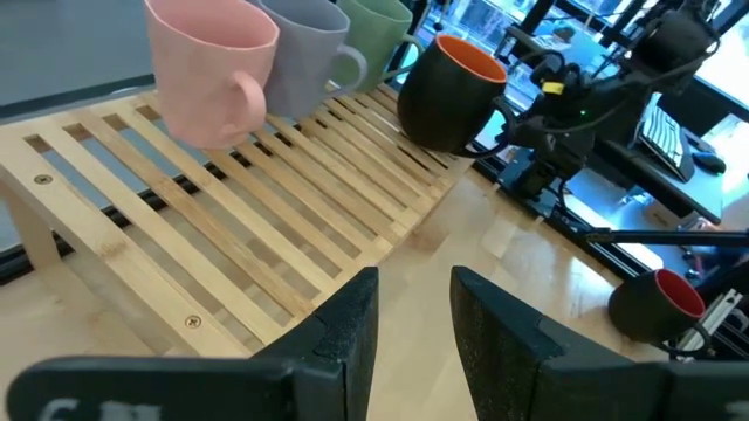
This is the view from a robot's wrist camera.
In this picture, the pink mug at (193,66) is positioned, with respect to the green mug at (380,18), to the left.
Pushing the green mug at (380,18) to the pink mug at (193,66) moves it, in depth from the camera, closer
